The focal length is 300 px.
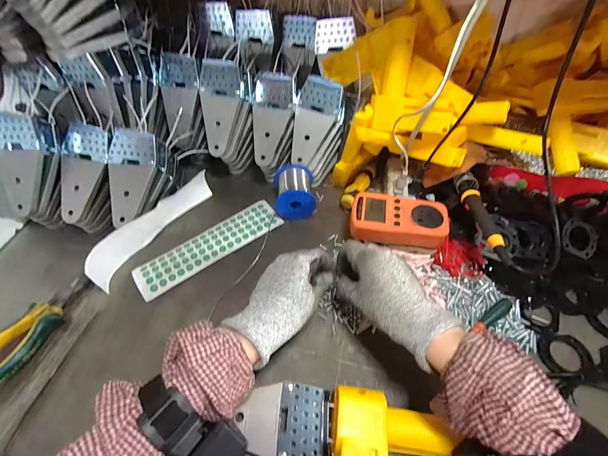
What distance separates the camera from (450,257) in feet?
1.377

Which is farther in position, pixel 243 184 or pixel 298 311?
pixel 243 184

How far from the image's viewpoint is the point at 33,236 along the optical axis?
460mm

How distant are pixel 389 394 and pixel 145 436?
0.805 feet

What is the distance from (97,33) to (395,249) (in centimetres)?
48.1

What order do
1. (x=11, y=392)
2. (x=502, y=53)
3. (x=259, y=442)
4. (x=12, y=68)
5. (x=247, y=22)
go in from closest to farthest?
(x=259, y=442) < (x=11, y=392) < (x=12, y=68) < (x=247, y=22) < (x=502, y=53)

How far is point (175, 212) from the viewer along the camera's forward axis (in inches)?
18.54

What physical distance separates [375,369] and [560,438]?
6.96 inches

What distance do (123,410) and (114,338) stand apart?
16.3 centimetres

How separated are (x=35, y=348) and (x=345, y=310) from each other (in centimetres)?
37.6

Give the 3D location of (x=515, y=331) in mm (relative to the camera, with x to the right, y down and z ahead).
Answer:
(265, 130, 382)

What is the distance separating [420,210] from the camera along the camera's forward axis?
0.420 m

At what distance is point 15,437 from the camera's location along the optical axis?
313 mm

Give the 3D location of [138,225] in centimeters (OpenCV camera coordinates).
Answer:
(-23.2, -0.4, 42.5)

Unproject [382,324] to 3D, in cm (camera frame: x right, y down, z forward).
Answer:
(7.8, 9.7, 30.4)

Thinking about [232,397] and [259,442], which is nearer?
[232,397]

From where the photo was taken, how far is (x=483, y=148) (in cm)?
46.3

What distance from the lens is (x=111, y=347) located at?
0.372 meters

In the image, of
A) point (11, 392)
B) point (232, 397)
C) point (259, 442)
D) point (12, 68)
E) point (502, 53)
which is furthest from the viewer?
point (502, 53)

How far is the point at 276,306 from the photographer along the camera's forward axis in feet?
1.015

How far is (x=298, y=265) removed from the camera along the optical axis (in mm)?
334

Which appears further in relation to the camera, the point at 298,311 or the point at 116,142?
the point at 116,142

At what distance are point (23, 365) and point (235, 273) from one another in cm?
25.7
